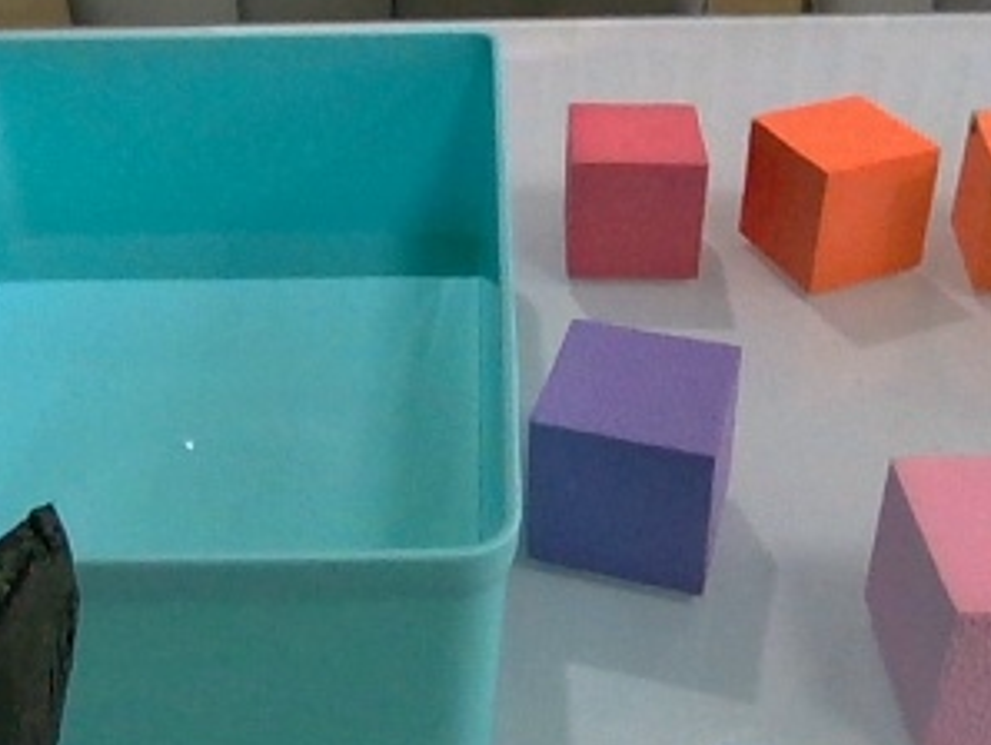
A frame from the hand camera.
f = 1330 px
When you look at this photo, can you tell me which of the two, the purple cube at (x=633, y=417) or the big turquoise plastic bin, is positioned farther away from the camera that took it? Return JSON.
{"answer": "big turquoise plastic bin"}
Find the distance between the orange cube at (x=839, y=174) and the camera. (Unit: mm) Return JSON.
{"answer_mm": 546}
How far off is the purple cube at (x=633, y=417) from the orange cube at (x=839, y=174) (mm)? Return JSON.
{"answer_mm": 192}
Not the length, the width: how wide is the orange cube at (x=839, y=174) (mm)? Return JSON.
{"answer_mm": 78}
